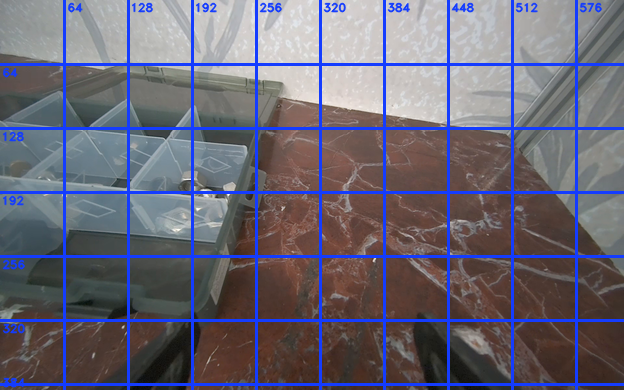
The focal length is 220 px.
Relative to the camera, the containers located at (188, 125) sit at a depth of 23 centimeters.
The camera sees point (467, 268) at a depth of 21 centimeters.
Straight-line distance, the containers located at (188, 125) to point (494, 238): 34 centimeters.
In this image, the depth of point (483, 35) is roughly 33 centimeters.
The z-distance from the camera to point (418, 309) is 18 centimeters.
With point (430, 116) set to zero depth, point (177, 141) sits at -21 centimeters.
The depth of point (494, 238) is 23 centimeters.
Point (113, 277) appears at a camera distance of 17 centimeters.
